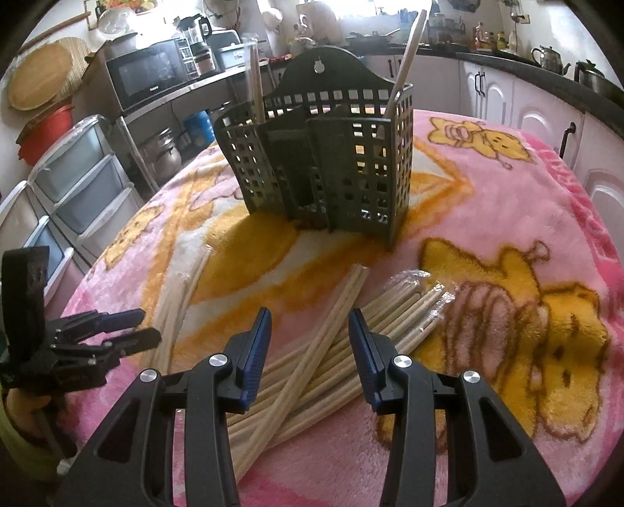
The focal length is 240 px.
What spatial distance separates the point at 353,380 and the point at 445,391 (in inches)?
3.02

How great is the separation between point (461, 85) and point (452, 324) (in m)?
1.59

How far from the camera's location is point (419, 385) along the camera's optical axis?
0.207 ft

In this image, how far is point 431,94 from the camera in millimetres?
1105

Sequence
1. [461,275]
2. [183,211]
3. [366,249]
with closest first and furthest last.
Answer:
[461,275], [366,249], [183,211]

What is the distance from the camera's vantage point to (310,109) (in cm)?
21.2

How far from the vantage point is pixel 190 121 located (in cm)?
91.7

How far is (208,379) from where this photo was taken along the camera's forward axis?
2.58 inches

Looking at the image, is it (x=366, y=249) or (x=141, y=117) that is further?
(x=141, y=117)

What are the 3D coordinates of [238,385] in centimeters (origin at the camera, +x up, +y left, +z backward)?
(-4.4, 2.4, -7.1)

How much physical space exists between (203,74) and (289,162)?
1.20m

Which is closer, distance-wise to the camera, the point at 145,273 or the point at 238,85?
the point at 145,273

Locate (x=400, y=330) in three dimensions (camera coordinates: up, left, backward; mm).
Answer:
(-49, -60, -145)

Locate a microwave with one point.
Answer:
(148,74)

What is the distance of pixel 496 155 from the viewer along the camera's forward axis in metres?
0.26

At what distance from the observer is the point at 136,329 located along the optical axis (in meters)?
0.19

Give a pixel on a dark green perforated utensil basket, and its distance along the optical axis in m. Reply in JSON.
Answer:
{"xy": [324, 176], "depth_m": 0.185}

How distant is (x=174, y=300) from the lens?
0.689 feet

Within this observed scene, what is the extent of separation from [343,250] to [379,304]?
0.199 ft

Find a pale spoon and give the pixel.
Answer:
(406, 59)
